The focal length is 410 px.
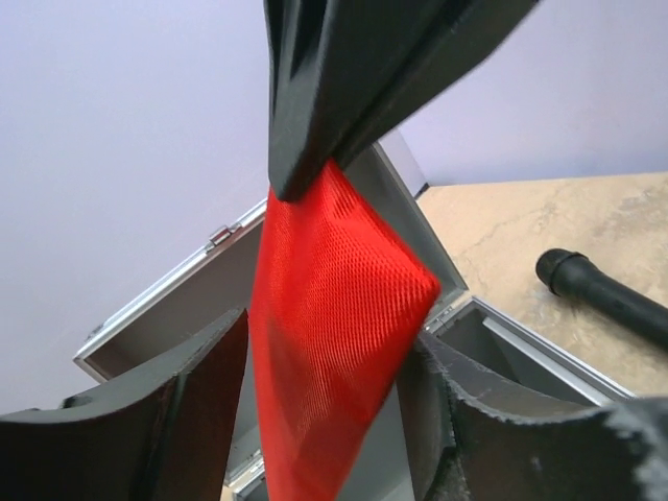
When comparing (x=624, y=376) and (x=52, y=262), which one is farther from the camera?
(x=52, y=262)

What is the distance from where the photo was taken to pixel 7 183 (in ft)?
1.68

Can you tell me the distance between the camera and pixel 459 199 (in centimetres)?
71.8

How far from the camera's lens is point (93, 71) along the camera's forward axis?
0.55 m

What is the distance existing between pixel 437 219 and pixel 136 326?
21.32 inches

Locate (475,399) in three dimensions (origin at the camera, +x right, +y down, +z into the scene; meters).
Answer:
(0.025, 0.027, 0.074)

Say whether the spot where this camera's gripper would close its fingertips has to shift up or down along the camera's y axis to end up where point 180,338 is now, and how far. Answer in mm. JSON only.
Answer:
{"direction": "down", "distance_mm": 40}

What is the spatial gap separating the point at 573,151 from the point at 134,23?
653 mm

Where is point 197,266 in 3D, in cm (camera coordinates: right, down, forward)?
(-9.4, 0.8, 26.8)

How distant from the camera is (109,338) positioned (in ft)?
0.86

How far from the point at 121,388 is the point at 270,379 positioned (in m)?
0.09

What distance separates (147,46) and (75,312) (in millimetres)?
391

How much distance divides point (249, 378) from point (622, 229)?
435mm

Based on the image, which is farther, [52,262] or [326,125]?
[52,262]

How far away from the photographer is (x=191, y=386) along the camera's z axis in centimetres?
9.1

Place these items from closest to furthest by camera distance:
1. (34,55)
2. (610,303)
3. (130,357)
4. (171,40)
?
(130,357), (610,303), (34,55), (171,40)

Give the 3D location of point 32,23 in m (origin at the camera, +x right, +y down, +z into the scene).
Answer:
(-0.390, -0.292, 0.512)

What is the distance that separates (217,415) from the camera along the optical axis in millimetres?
111

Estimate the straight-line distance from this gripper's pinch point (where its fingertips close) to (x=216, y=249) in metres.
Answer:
0.14

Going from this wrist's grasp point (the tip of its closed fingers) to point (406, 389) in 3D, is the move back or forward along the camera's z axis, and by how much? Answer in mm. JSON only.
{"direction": "back", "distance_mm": 27}

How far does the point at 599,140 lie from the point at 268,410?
57.6cm

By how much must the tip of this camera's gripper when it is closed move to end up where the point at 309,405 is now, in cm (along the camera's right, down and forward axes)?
(-0.2, 2.5, -1.7)

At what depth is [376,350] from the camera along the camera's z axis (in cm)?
9.8

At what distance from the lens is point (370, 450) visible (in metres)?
0.35

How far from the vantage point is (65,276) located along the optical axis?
1.800ft

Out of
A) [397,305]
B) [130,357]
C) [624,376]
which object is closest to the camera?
[397,305]
